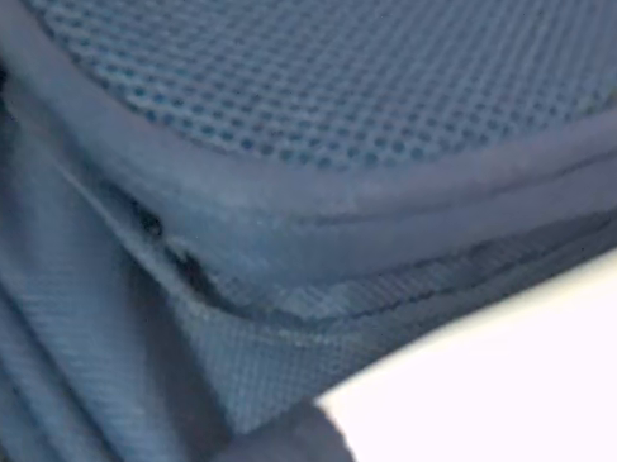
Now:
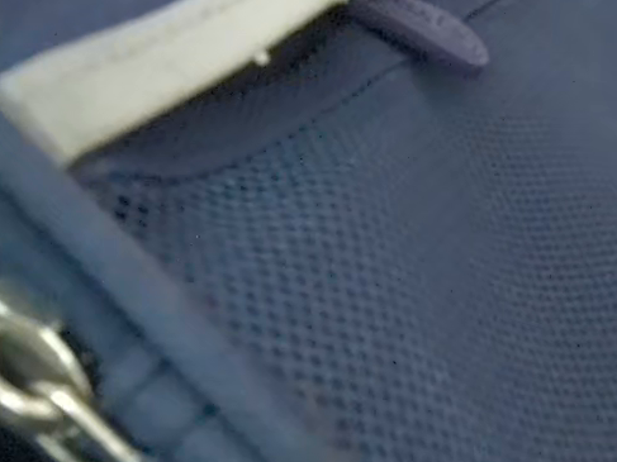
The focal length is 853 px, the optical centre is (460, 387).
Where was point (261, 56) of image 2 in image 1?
moved
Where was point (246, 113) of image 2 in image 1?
moved
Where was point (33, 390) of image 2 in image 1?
moved
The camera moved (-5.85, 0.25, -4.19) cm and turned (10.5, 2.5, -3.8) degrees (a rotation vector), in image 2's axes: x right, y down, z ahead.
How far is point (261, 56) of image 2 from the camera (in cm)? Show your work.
In image 1: it moved, so can't triangulate
Depth by eye: about 10.0 cm
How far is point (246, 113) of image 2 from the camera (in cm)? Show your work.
In image 1: it moved, so can't triangulate
Depth by eye: about 9.5 cm
